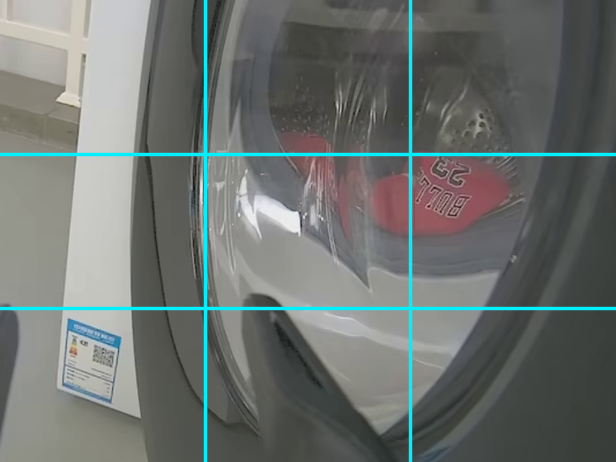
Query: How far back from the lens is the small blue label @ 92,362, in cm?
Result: Roughly 58.8 cm
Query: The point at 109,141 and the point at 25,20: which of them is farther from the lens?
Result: The point at 25,20
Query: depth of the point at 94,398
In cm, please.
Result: Roughly 61.2 cm
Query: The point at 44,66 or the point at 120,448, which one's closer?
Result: The point at 120,448
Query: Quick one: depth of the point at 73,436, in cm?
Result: Roughly 59.2 cm
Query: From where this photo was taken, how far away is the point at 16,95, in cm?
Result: Roughly 114.9 cm
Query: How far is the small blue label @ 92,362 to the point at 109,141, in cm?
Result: Roughly 26.3 cm
